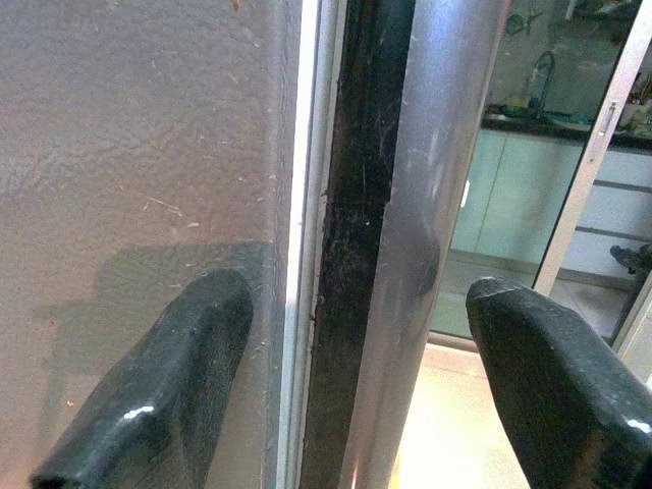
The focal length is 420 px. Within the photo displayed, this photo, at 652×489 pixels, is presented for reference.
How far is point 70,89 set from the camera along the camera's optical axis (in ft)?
0.294

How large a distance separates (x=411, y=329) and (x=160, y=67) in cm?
8.6

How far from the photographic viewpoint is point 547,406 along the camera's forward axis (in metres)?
0.068

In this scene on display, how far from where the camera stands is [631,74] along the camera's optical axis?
0.949m

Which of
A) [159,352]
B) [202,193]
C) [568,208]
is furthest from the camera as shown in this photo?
[568,208]

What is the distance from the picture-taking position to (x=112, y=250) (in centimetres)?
10.6

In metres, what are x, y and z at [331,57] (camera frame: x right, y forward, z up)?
(0.000, 0.082, 0.037)

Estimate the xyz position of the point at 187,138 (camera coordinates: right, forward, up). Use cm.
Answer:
(-3.1, 9.1, 2.3)

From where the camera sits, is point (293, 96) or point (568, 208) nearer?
point (293, 96)

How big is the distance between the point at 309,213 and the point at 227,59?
0.036 meters

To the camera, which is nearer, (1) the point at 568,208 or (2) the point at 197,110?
(2) the point at 197,110

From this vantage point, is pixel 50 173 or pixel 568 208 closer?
pixel 50 173

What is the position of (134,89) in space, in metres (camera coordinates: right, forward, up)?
(-0.042, 0.088, 0.033)

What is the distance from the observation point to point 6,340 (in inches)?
5.01

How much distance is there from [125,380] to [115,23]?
2.72 inches

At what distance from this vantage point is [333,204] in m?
0.091

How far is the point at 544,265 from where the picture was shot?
1.182 meters

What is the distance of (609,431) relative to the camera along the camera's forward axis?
2.17 inches

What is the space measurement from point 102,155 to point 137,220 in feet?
0.056

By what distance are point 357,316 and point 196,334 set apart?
0.046m

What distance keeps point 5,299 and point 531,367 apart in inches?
5.48

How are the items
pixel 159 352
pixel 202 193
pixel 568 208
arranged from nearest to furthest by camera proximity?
pixel 159 352 < pixel 202 193 < pixel 568 208

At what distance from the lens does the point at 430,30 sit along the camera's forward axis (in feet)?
0.257
